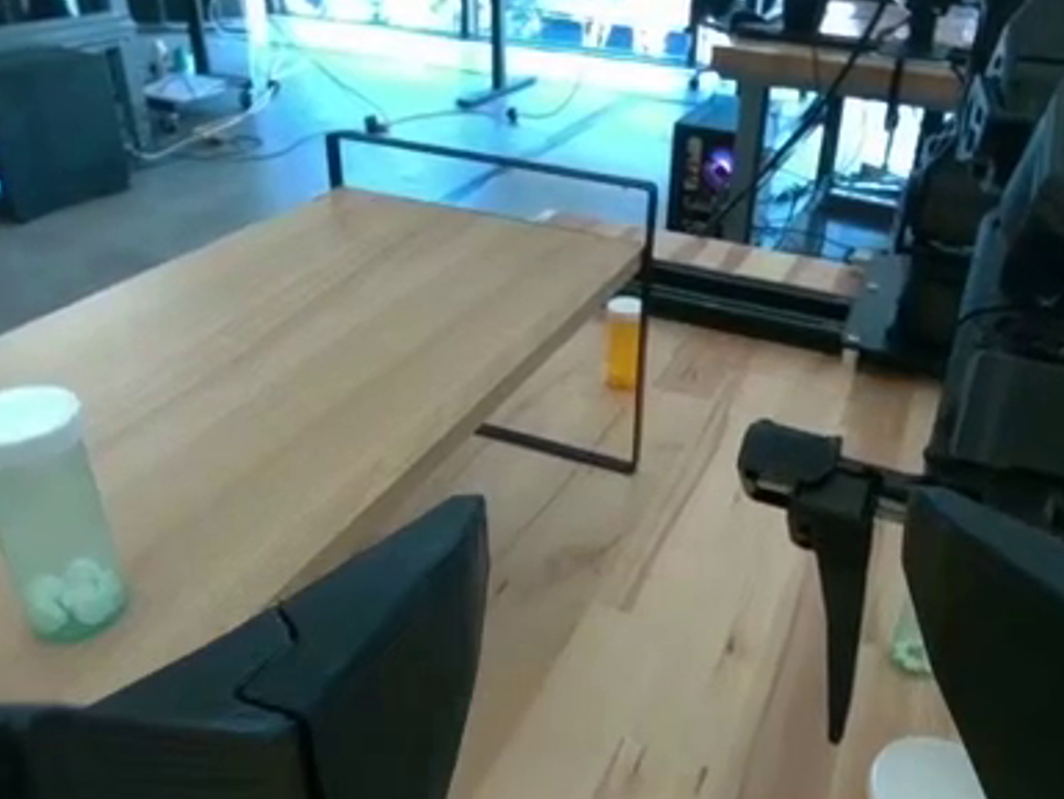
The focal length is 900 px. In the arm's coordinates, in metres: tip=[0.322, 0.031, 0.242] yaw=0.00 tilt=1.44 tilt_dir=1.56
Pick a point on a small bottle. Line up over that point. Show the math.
Small bottle: pixel (12, 427)
Going straight down, the gripper lands: below the image
Gap right in the image ≈ -0.149 m
Gap up in the image ≈ 0.091 m
Image right, in the arm's axes = (cos(yaw), sin(yaw)) = (cos(0.00), sin(0.00)) = (1.000, 0.000)
Image up, in the arm's axes = (-sin(yaw), cos(yaw)) = (0.000, 1.000)
Move = gap right × image right + gap up × image up = -0.149 × (1.000, 0.000) + 0.091 × (0.000, 1.000) = (-0.149, 0.091) m
New position = tip + move = (0.322, 0.031) + (-0.149, 0.091) = (0.173, 0.122) m
Distance to move = √((-0.149)² + 0.091²) = 0.175 m
Lined up before moving (within 0.02 m)? 0.175 ≥ 0.02, so no
